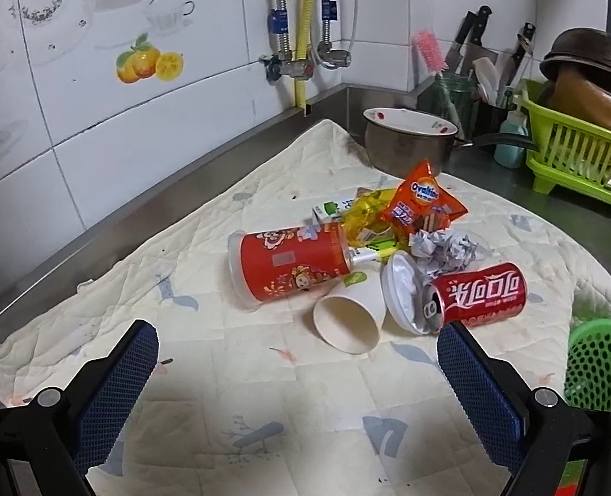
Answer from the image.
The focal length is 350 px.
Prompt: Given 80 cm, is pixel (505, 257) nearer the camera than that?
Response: Yep

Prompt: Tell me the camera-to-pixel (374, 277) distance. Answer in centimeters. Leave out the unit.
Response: 35.2

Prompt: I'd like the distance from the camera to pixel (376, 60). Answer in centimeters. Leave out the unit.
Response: 68.3

